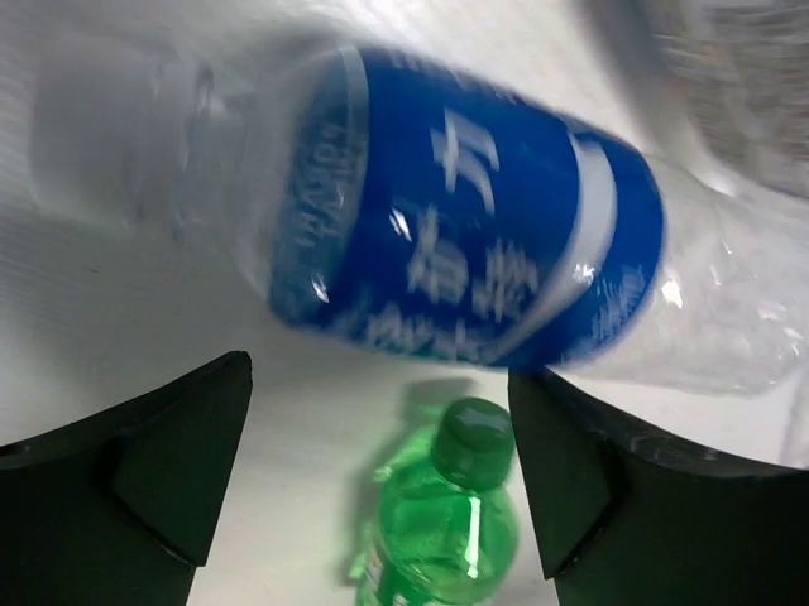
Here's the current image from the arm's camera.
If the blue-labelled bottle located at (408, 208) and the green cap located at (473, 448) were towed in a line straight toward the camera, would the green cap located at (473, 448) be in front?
no

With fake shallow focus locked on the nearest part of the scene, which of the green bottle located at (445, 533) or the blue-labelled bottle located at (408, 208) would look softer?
the green bottle

